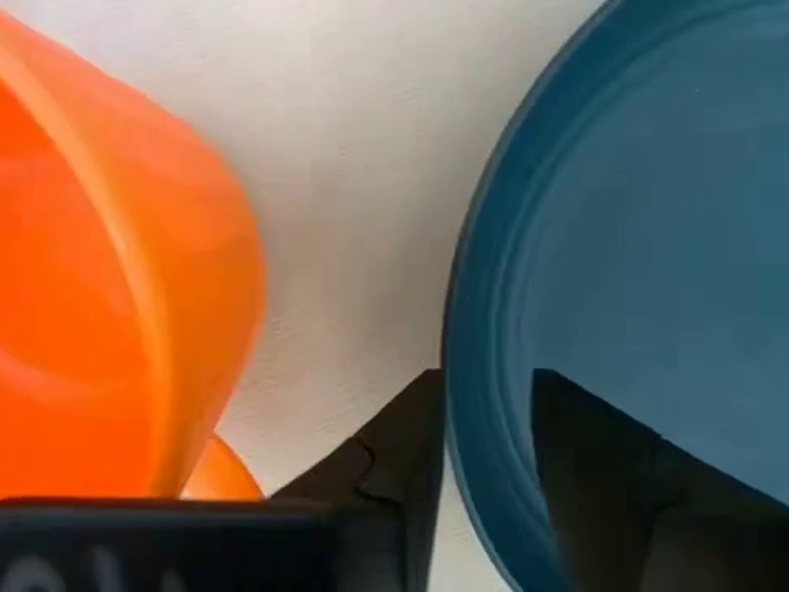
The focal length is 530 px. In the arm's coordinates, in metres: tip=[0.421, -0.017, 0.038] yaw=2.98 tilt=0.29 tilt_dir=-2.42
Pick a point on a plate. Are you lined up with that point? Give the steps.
Plate: pixel (712, 247)
Going straight down, the gripper lands at: (456, 379)
Error right in the picture: about 0.064 m
Error up in the picture: about 0.030 m
Picture right, in the arm's axes = (cos(yaw), sin(yaw)) = (cos(2.98), sin(2.98)) = (-0.987, 0.161)
Picture up, in the arm's axes = (-sin(yaw), cos(yaw)) = (-0.161, -0.987)
Move = error right * picture right + error up * picture up = 0.064 * (-0.987, 0.161) + 0.030 * (-0.161, -0.987) = (-0.068, -0.019) m
New position = tip + move = (0.421, -0.017) + (-0.068, -0.019) = (0.353, -0.036) m
Length of the move = sqrt((-0.068)^2 + (-0.019)^2) = 0.071 m
Lined up (within 0.02 m)? 0.071 >= 0.02, so no
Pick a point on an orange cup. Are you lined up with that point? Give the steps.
Orange cup: pixel (56, 280)
Going straight down, the gripper lands at: (456, 379)
Error right in the picture: about -0.092 m
Error up in the picture: about 0.023 m
Picture right, in the arm's axes = (cos(yaw), sin(yaw)) = (cos(2.98), sin(2.98)) = (-0.987, 0.161)
Picture up, in the arm's axes = (-sin(yaw), cos(yaw)) = (-0.161, -0.987)
Move = error right * picture right + error up * picture up = -0.092 * (-0.987, 0.161) + 0.023 * (-0.161, -0.987) = (0.087, -0.038) m
New position = tip + move = (0.421, -0.017) + (0.087, -0.038) = (0.508, -0.055) m
Length of the move = sqrt(0.087^2 + (-0.038)^2) = 0.095 m
Lined up (within 0.02 m)? 0.095 >= 0.02, so no
